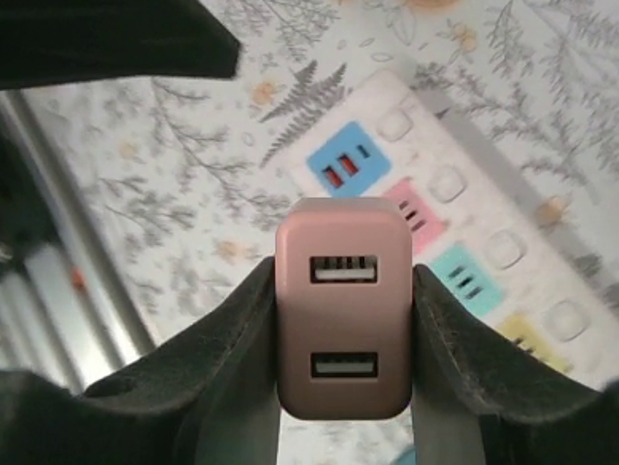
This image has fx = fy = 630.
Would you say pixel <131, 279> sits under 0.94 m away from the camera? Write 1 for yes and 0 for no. 1
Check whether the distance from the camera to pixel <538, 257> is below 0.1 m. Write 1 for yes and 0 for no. 0
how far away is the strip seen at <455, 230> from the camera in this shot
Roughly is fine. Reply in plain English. The distance from the camera to the strip seen at <455, 230> is 0.30 m.
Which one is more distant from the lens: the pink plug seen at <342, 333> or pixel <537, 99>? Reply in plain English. Comparing the pink plug seen at <342, 333> with pixel <537, 99>, the object at greater depth is pixel <537, 99>.
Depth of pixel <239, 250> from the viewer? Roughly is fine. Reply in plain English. The estimated depth of pixel <239, 250> from the camera is 0.37 m.
